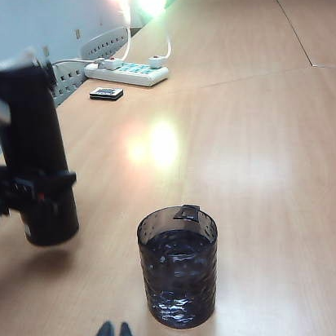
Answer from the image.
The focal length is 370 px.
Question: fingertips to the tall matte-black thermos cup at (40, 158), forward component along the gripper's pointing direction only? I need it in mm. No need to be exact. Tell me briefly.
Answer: About 291 mm.

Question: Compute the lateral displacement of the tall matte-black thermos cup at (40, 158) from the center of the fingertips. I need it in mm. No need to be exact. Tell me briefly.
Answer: Around 112 mm to the left.

